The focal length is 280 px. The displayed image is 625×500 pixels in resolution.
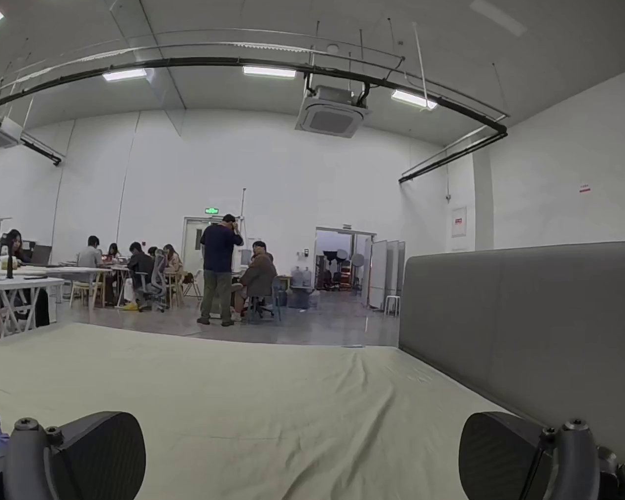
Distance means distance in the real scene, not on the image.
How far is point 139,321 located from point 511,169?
30.125 feet

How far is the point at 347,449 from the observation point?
0.505m

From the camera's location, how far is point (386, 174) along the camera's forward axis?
7.988 m

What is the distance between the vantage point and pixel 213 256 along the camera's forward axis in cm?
387.2

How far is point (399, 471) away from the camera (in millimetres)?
422

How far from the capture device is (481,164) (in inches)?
282.07

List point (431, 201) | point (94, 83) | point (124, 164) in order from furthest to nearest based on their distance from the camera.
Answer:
point (431, 201) → point (124, 164) → point (94, 83)

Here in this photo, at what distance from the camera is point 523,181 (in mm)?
5975

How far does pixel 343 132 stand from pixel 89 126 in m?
7.707

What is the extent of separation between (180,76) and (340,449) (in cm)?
756.4

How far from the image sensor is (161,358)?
37.79 inches

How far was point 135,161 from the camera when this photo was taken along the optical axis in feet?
21.582

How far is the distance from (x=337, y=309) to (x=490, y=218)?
5199 mm

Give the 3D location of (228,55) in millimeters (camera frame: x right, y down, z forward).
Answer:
(-1671, -4086, 4794)

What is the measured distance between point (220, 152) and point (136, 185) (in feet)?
8.095

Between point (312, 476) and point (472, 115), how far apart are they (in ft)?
17.487

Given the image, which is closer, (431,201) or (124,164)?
(124,164)

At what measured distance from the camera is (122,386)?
25.72 inches

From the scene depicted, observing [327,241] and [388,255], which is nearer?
[388,255]

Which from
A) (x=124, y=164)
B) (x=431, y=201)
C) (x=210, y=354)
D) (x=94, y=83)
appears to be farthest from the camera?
(x=431, y=201)

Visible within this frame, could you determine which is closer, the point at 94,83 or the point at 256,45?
the point at 256,45

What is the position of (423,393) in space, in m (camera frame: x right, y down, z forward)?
(0.385, 0.479, 0.822)

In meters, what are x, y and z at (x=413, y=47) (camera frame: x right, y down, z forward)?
(1.978, -3.987, 4.360)
